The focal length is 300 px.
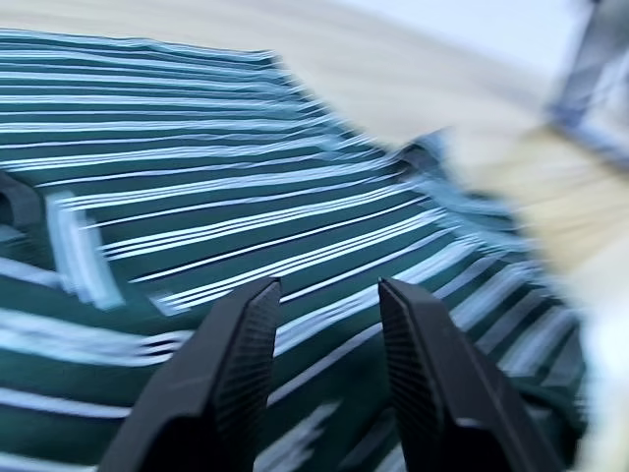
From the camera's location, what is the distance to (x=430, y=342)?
6.3 cm

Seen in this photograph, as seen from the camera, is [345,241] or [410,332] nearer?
[410,332]

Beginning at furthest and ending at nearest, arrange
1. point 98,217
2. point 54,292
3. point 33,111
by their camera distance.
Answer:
point 33,111 > point 98,217 > point 54,292

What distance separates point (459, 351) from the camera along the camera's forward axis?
0.06 m

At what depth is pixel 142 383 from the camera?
106 mm

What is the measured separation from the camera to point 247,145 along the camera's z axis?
22.2 centimetres

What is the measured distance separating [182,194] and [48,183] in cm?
6.0

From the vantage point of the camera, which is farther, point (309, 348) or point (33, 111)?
point (33, 111)

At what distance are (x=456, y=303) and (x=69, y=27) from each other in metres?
0.40

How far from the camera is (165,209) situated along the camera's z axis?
156 mm

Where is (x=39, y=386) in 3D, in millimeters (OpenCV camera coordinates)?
(-90, 43, 95)

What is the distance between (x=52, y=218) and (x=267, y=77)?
0.27 metres

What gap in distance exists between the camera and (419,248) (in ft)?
0.67

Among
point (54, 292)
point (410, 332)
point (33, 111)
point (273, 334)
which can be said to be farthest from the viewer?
point (33, 111)

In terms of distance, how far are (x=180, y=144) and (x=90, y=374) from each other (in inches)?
5.88

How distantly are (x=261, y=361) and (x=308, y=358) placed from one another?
5.6 cm

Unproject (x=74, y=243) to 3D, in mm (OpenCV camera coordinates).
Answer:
(-107, -5, 130)

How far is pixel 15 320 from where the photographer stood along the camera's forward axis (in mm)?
104

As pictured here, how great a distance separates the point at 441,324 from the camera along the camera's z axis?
68mm

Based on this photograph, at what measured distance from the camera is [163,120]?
209 millimetres

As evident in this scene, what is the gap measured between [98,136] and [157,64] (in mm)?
131

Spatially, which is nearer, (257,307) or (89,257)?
(257,307)

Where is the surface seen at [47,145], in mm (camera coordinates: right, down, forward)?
(-147, -59, 160)
